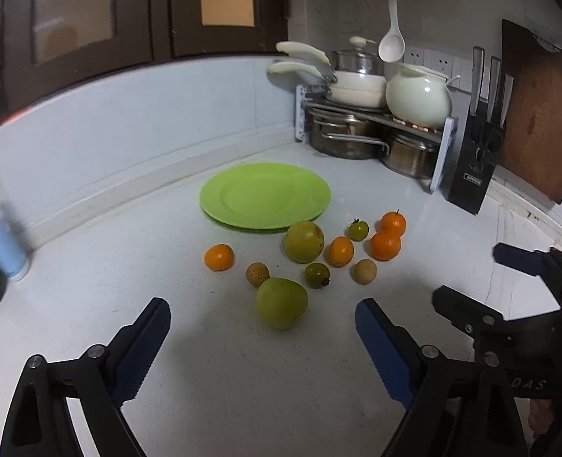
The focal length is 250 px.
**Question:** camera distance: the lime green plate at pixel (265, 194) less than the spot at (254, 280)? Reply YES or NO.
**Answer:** NO.

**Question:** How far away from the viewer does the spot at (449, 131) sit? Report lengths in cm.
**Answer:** 36.5 cm.

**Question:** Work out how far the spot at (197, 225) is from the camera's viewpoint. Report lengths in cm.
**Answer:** 36.7 cm.

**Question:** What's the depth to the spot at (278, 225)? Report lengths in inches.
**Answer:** 13.4 in.

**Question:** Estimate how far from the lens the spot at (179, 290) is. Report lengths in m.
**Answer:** 0.266 m.

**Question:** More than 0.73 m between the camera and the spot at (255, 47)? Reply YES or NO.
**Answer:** NO.

